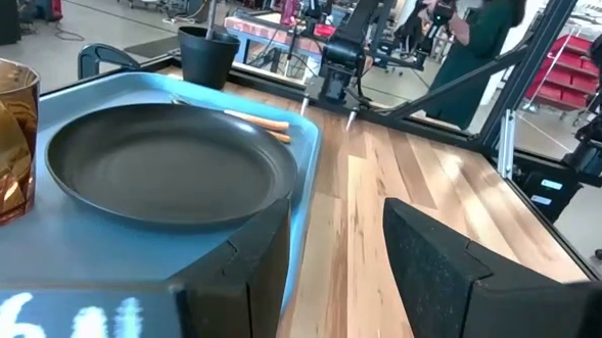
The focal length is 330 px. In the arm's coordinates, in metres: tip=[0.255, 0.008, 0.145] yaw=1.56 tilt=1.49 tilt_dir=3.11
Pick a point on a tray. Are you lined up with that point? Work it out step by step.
Tray: at (64, 244)
Going straight down, the gripper lands: below the picture
Gap right in the picture ≈ -0.172 m
Gap up in the picture ≈ 0.115 m
Picture right, in the arm's axes = (cos(yaw), sin(yaw)) = (cos(1.56), sin(1.56)) = (0.011, 1.000)
Picture up, in the arm's axes = (-sin(yaw), cos(yaw)) = (-1.000, 0.011)
Move = gap right * picture right + gap up * picture up = -0.172 * (0.011, 1.000) + 0.115 * (-1.000, 0.011) = (-0.117, -0.171) m
Target = tip + move = (0.255, 0.008) + (-0.117, -0.171) = (0.138, -0.163) m
Distance to move = sqrt((-0.117)^2 + (-0.171)^2) = 0.207 m
Lined up (within 0.02 m)? 0.207 >= 0.02, so no
